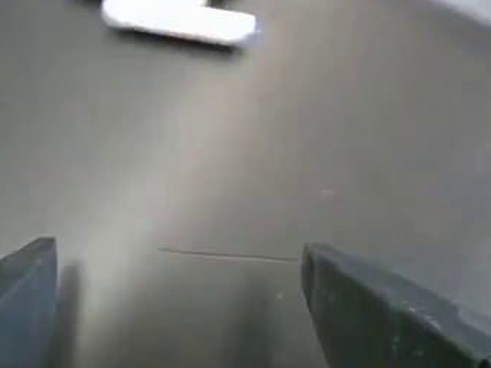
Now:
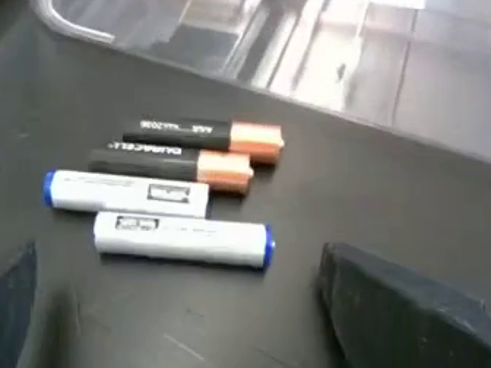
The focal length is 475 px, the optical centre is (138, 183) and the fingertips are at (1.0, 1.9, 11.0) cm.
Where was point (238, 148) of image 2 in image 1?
out of view
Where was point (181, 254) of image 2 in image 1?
[180, 34]
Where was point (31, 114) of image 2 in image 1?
out of view
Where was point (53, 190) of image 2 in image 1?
out of view
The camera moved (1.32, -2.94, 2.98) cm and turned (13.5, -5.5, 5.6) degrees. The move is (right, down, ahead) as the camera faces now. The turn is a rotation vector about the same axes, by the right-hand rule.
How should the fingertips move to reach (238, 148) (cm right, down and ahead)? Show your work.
In image 1: out of view, so can't triangulate
Depth ≈ 13.1 cm
Right of the camera = (x - centre x) · depth / focal length = (238 - 138) · 13.1 / 475 = 2.8 cm
Down from the camera = (y - centre y) · depth / focal length = (148 - 183) · 13.1 / 475 = -1.0 cm
Offset = (right, down, depth) - fingertips = (2.8, -1.0, 13.1) - (1.0, 1.9, 11.0) = (1.8, -2.9, 2.1) cm
Would closing now pinch that exact spot? no
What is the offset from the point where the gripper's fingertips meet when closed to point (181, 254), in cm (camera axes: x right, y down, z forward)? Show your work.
In image 1: (180, 34)
Lens distortion: small
Without the rotation = (180, 34) rotated by (-13.5, 5.5, -5.6) degrees = (215, 144)
Disparity in y = 144 - 254 = -110 px
Pixels from centre = 144 - 183 = -39 px
Depth = (focal length · move down - pixels from centre · move ahead) / disparity = (475 · (-2.94) - (-39) · 2.98) / (-110) = (-1396.5 - (-116.22)) / (-110) = -1280.28 / (-110) = 11.6 cm
Right of the camera = (x - centre x) · depth / focal length = (181 - 138) · 11.6 / 475 = 1.1 cm
Down from the camera = (y - centre y) · depth / focal length = (254 - 183) · 11.6 / 475 = 1.7 cm
Offset = (right, down, depth) - fingertips = (1.1, 1.7, 11.6) - (1.0, 1.9, 11.0) = (0.1, -0.2, 0.6) cm
Would closing now pinch that exact spot? maybe
